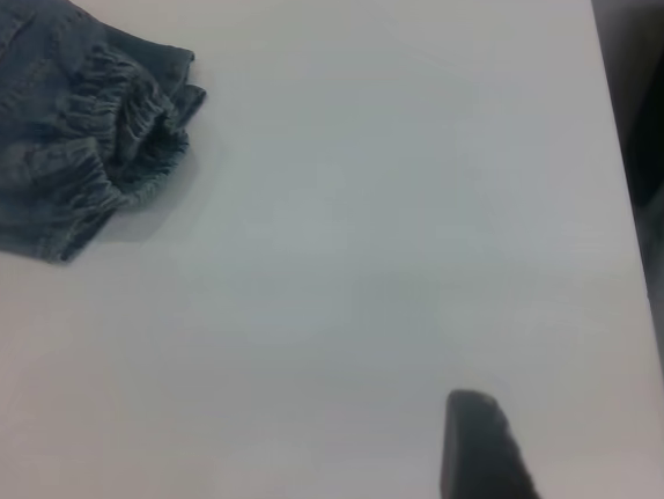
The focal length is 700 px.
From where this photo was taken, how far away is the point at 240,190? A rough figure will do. about 20 inches
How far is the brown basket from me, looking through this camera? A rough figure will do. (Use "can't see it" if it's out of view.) can't see it
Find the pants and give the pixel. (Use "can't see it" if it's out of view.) 58,130
